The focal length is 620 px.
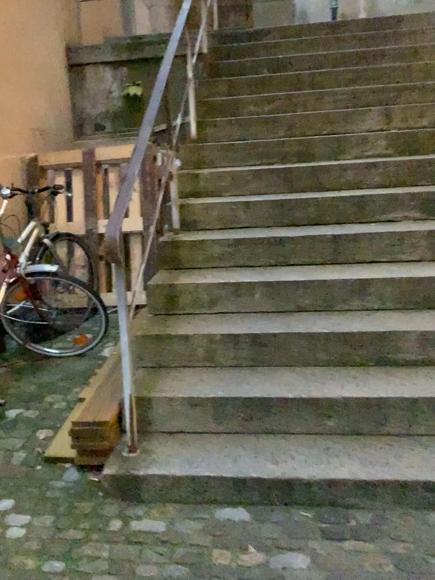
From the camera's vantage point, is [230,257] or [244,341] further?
[230,257]

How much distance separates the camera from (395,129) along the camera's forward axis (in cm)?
407

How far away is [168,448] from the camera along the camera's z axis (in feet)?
7.99

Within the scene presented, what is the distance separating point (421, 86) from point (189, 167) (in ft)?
6.32

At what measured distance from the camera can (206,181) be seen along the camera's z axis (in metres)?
3.97

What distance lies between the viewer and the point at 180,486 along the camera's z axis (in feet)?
7.51

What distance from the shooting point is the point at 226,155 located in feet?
13.8

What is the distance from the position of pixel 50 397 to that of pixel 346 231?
180cm

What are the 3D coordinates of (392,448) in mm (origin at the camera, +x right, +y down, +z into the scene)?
(647, 588, 2324)

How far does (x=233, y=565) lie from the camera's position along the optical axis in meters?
1.95

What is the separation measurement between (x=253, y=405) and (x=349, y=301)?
76 cm

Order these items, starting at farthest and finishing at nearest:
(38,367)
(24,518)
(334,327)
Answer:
(38,367), (334,327), (24,518)

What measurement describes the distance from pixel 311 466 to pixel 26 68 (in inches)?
144

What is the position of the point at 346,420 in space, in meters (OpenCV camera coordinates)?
(0.51, 0.51, 2.47)

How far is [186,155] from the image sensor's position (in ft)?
14.0

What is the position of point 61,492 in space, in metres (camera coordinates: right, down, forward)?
(-0.59, 0.77, 2.35)

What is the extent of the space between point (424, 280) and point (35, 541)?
2058 millimetres

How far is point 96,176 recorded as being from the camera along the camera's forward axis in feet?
15.1

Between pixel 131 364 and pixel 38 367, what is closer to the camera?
pixel 131 364

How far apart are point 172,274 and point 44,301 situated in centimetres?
81

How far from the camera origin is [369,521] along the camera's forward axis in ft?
6.89

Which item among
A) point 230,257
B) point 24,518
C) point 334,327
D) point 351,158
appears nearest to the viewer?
point 24,518
